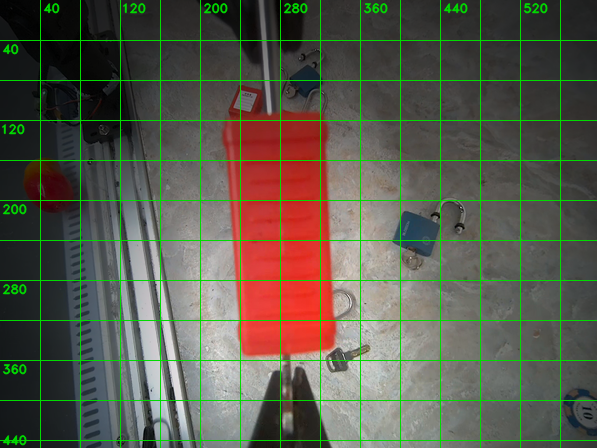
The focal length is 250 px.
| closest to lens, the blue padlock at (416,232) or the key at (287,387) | the key |
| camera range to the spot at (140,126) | 39 centimetres |
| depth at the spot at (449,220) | 34 centimetres |
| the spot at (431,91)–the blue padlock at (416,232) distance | 21 centimetres |
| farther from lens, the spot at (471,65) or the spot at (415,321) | the spot at (471,65) |
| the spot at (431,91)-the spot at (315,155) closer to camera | the spot at (315,155) |
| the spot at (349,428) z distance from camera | 27 centimetres |
